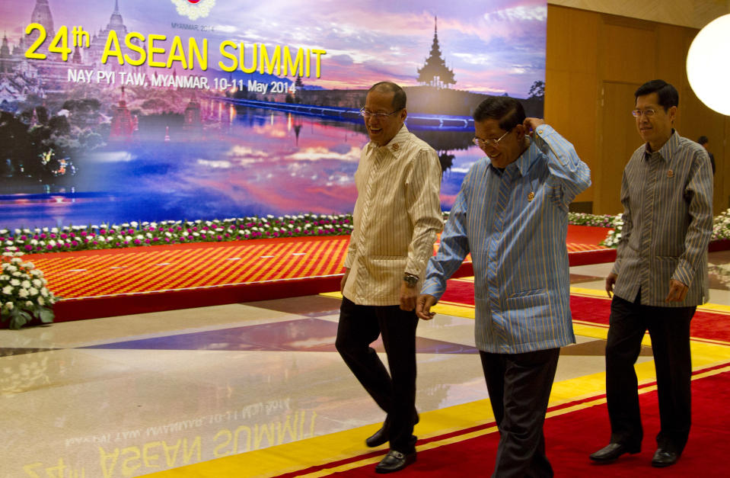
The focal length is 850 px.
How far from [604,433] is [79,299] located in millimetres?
4372

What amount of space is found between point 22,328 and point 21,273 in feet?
1.35

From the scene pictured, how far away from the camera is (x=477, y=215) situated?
273 cm

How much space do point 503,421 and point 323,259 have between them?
6916mm

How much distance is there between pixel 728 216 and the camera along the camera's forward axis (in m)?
13.2

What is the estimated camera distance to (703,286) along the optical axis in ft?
11.0

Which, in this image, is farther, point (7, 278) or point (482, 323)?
point (7, 278)

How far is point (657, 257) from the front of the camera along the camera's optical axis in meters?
3.34

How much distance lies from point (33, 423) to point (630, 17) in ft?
54.6

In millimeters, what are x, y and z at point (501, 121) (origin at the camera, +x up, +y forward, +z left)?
(357, 2598, -415)

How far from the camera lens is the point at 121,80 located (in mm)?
10805

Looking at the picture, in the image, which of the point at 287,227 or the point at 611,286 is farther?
the point at 287,227

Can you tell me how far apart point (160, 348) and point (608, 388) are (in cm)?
320

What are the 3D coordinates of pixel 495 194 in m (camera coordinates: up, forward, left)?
(0.14, 2.68, -0.41)

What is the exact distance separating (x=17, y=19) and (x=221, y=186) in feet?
10.9

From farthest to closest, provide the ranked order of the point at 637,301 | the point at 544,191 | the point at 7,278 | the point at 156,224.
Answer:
the point at 156,224, the point at 7,278, the point at 637,301, the point at 544,191

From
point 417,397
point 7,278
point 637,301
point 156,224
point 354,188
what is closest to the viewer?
point 637,301

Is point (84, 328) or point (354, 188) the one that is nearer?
point (84, 328)

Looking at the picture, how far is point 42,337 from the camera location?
19.5ft

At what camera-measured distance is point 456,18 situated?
1491 centimetres

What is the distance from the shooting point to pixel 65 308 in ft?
21.4

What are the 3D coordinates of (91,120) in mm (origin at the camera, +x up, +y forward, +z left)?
(1472, 10633, 3410)

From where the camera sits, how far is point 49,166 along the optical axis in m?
10.4
